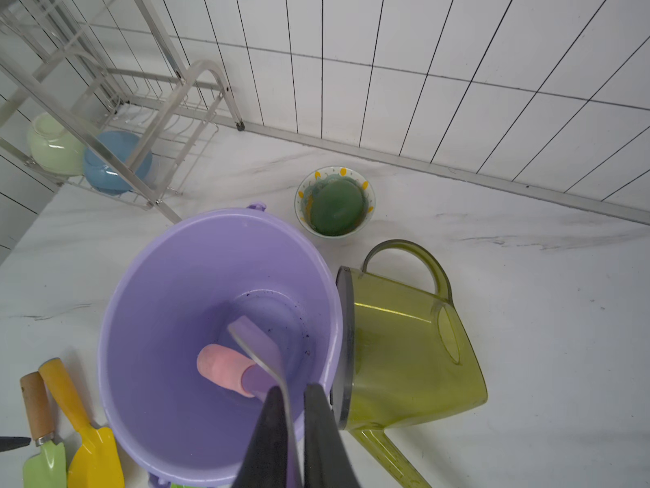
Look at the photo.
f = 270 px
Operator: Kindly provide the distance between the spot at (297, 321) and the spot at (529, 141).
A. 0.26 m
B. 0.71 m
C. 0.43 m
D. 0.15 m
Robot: C. 0.43 m
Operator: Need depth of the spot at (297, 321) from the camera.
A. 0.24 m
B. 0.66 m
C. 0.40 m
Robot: C. 0.40 m
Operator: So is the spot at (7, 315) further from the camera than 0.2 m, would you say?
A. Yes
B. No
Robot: A. Yes
